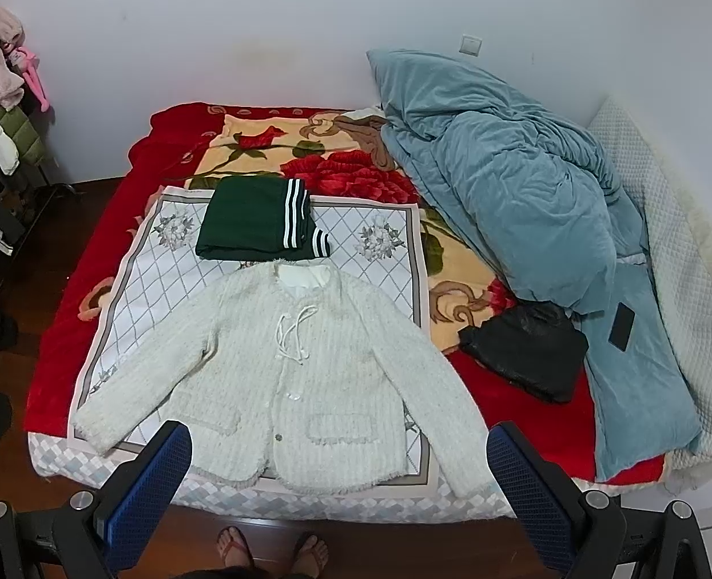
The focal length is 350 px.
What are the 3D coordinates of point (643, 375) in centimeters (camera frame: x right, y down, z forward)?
(86.7, 22.6, 77.2)

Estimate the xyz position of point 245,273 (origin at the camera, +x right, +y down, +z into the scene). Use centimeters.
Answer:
(-27.6, -4.2, 85.1)

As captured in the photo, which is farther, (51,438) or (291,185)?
(291,185)

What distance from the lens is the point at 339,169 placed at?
1.140 m

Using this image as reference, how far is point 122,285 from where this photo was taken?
801 mm

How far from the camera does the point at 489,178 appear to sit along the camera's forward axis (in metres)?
0.871

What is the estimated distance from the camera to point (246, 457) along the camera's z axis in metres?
0.613

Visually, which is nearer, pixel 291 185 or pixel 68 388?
pixel 68 388

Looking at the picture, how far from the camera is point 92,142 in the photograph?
136.6 centimetres

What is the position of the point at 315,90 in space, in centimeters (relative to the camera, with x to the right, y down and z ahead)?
(-15.6, -83.1, 129.3)

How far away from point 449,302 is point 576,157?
0.673 m

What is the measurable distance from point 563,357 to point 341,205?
0.762 meters

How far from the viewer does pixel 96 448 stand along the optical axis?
1.819 feet

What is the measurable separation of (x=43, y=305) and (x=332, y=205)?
56.12 inches

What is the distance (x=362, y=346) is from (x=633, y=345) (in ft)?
2.747

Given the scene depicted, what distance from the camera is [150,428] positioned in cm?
61.6

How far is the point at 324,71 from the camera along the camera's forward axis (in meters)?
1.214

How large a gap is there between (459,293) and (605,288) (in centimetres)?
43.1

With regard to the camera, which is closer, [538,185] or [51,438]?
[51,438]

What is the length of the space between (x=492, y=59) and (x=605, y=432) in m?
1.366

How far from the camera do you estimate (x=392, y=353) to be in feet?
2.576
